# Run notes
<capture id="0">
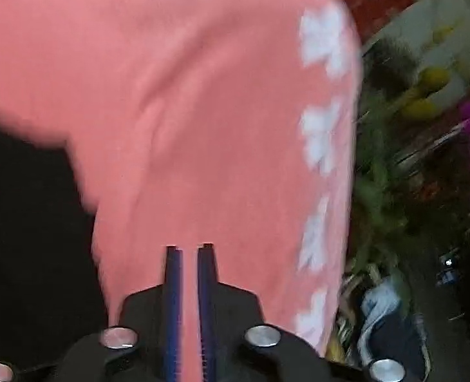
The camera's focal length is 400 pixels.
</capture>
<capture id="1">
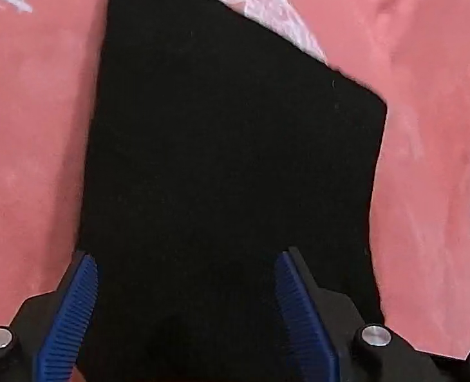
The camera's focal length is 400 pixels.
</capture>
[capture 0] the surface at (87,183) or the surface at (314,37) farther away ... the surface at (314,37)
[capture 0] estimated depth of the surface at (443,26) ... 44in
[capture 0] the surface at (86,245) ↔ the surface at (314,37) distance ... 18in
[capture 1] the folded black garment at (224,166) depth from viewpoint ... 10in
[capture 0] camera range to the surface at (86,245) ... 12in
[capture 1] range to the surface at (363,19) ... 22in
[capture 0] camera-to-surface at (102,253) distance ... 13in
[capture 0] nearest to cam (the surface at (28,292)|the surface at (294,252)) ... the surface at (28,292)
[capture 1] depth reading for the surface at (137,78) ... 9in
